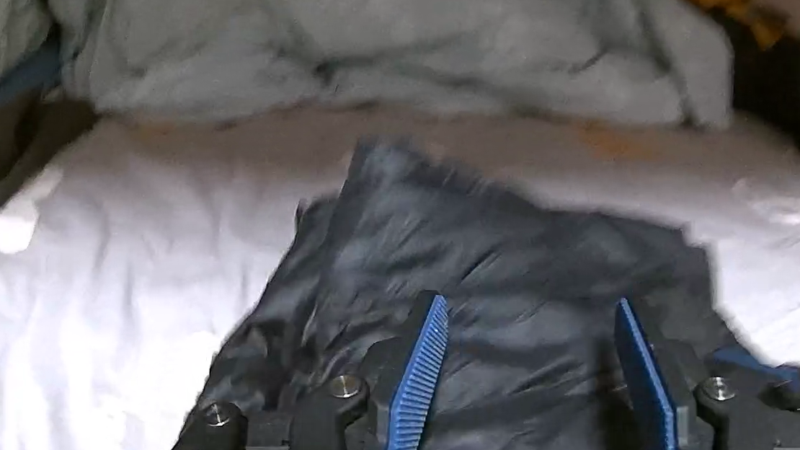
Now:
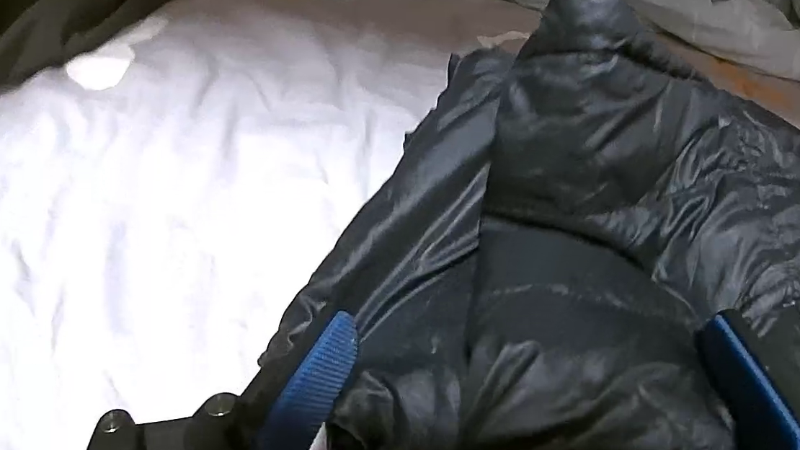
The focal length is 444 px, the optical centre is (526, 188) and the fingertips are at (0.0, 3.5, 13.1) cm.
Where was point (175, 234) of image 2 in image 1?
[101, 398]
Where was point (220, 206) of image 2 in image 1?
[132, 367]
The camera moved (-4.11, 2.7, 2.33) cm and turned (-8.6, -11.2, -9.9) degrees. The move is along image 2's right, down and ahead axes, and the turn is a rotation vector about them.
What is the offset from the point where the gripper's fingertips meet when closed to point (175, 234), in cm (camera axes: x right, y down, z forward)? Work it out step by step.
Match in image 1: (101, 398)
Lens distortion: too large to triangulate
Depth: about 15.9 cm
Right of the camera: about -16.4 cm
Down from the camera: about 2.2 cm
From the fingertips = (right, down, depth) - fingertips = (-16.4, 2.2, 15.9) - (0.0, 3.5, 13.1) = (-16.4, -1.3, 2.8) cm
Is that point where the fingertips would close? no
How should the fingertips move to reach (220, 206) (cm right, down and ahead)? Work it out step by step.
Match in image 1: (132, 367)
Lens distortion: too large to triangulate
Depth: about 18.1 cm
Right of the camera: about -15.1 cm
Down from the camera: about 0.9 cm
From the fingertips = (right, down, depth) - fingertips = (-15.1, 0.9, 18.1) - (0.0, 3.5, 13.1) = (-15.1, -2.6, 5.0) cm
Is that point where the fingertips would close? no
